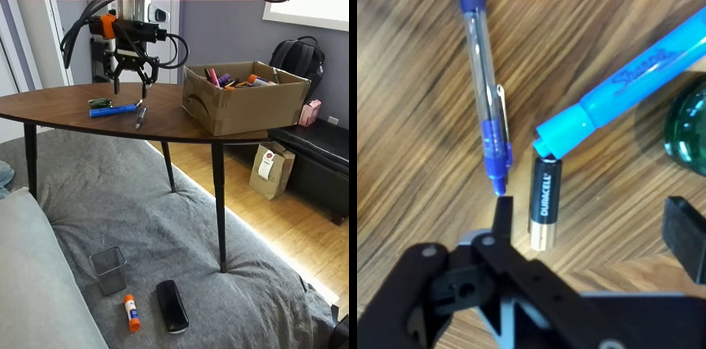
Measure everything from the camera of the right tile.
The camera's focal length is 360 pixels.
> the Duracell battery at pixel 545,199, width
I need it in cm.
Around 1.5 centimeters across.
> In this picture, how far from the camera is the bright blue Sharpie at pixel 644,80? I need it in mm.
Estimated at 160 millimeters.
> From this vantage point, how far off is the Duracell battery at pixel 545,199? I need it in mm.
About 182 millimeters from the camera.
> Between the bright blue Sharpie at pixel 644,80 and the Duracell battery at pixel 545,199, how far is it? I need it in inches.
~2.9 inches
